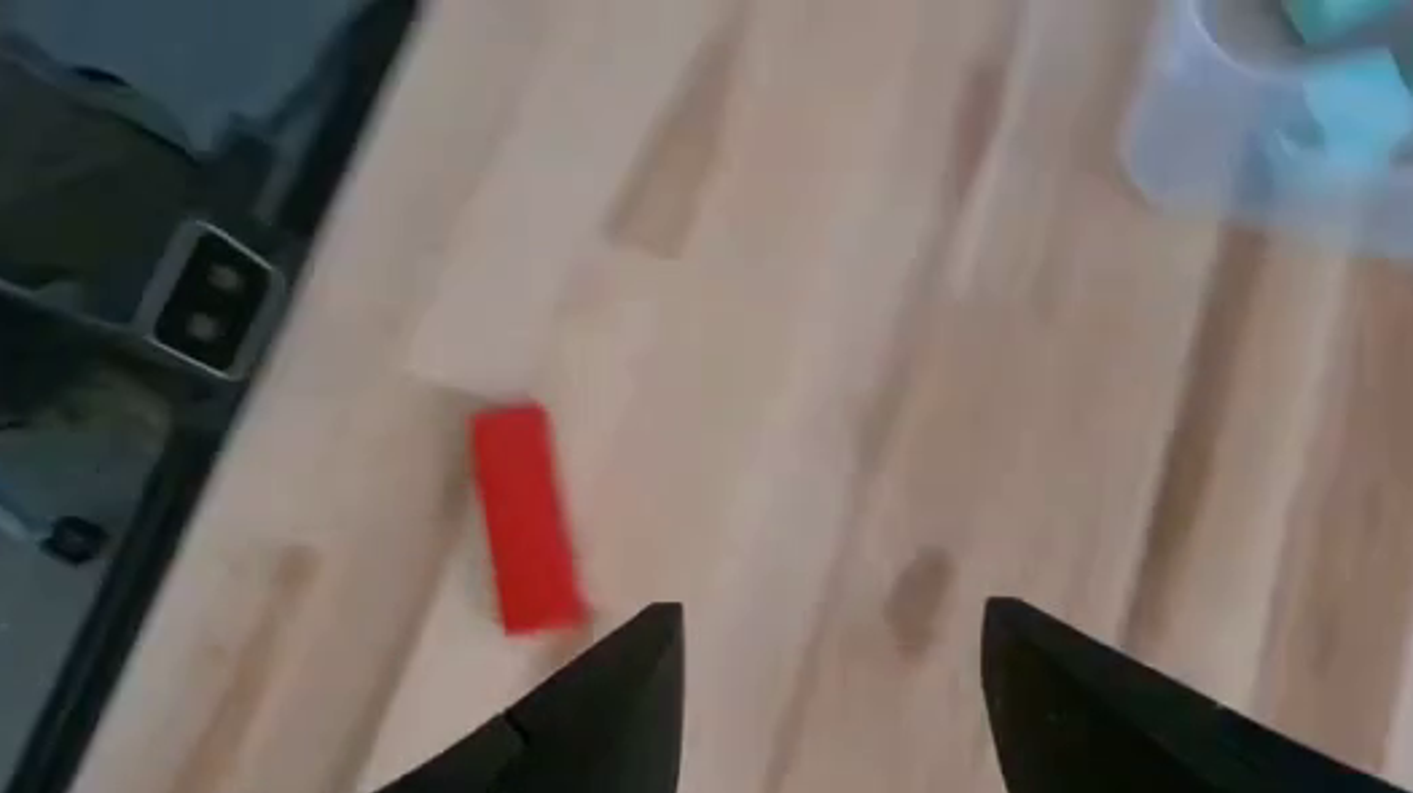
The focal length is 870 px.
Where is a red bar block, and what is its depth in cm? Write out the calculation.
Position in the image: (538, 587)
Edges: (507, 410), (547, 629)
Size in the image = √((547 − 507)² + (629 − 410)²) = 223 px
True size ≈ 7.5 cm
Depth = focal length × true size ÷ size in the image = 870 × 7.5 ÷ 223 = 29.3 cm
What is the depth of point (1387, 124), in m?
0.27
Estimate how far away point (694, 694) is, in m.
0.29
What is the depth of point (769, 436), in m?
0.30
